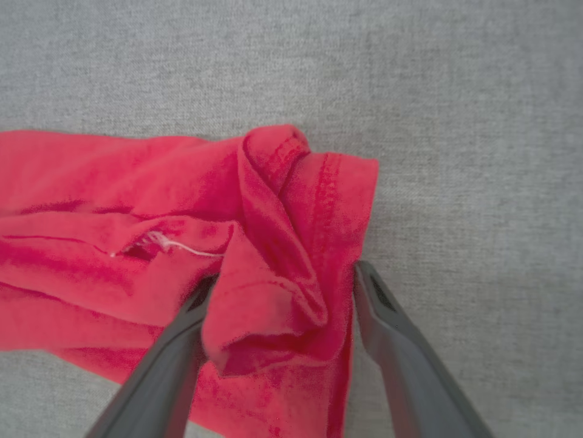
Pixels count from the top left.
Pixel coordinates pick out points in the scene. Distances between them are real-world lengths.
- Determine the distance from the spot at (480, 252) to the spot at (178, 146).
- about 11.9 cm
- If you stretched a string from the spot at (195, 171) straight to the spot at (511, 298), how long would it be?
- about 11.8 cm
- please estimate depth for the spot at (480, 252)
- about 10.7 cm
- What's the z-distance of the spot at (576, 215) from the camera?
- about 10.3 cm
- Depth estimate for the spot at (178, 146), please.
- about 11.8 cm
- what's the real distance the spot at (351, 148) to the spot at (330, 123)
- about 1.4 cm
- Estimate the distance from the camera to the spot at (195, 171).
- about 10.3 cm
